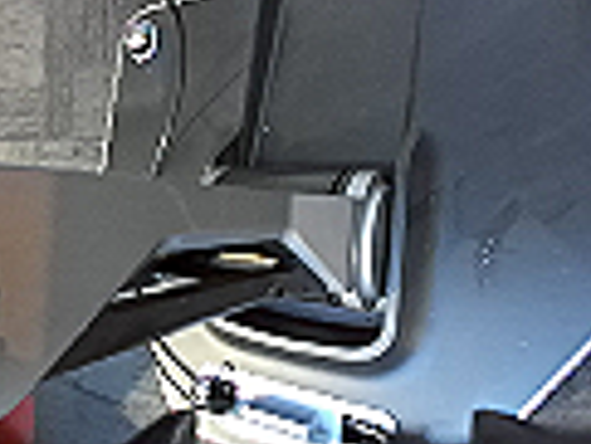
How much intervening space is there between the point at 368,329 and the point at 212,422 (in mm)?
218

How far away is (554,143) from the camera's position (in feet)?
1.27

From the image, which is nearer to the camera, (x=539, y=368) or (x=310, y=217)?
(x=310, y=217)

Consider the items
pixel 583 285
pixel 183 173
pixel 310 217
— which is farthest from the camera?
pixel 183 173

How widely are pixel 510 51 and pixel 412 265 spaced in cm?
21.7

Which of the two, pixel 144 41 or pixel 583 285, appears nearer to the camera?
pixel 583 285

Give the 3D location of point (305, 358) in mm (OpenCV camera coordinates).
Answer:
(10, 145, 456)

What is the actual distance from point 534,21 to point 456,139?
0.12 meters

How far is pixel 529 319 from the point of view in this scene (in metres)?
0.38

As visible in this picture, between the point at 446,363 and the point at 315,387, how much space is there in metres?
0.14

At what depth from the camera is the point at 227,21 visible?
541mm

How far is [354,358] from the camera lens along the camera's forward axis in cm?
40.0

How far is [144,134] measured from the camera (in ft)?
1.95

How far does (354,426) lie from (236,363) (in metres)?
0.15

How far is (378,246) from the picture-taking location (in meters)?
0.38

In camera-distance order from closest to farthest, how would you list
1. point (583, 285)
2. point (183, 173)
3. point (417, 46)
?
point (583, 285), point (417, 46), point (183, 173)

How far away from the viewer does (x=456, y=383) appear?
398mm

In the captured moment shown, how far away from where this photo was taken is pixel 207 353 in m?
0.51

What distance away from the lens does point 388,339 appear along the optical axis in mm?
394

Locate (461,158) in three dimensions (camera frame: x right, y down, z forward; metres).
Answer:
(0.156, -0.060, 0.416)

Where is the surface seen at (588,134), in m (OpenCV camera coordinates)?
(0.244, -0.074, 0.376)

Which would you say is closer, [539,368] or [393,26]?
[539,368]

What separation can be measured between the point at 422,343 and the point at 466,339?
3.9 centimetres
